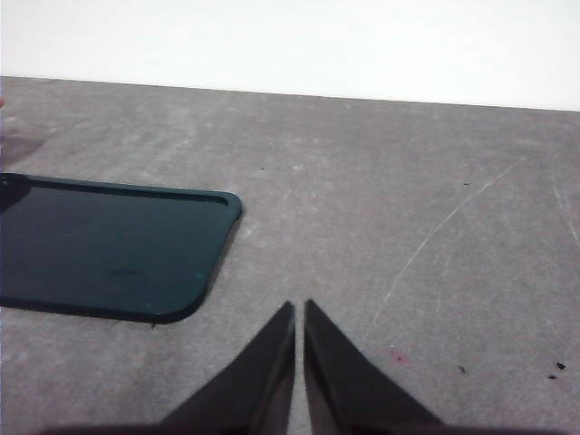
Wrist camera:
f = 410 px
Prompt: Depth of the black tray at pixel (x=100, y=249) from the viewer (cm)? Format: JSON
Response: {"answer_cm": 32.8}

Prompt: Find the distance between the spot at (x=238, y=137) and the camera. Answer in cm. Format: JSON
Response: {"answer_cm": 53.7}

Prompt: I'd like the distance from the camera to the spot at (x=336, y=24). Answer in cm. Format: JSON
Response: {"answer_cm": 63.7}

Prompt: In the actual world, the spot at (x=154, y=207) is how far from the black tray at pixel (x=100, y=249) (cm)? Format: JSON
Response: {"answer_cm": 7.0}

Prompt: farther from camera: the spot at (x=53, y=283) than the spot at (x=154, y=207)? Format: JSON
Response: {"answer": false}

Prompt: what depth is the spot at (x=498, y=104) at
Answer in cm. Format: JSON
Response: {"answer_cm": 67.5}

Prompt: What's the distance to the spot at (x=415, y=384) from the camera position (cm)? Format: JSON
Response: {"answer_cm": 23.8}

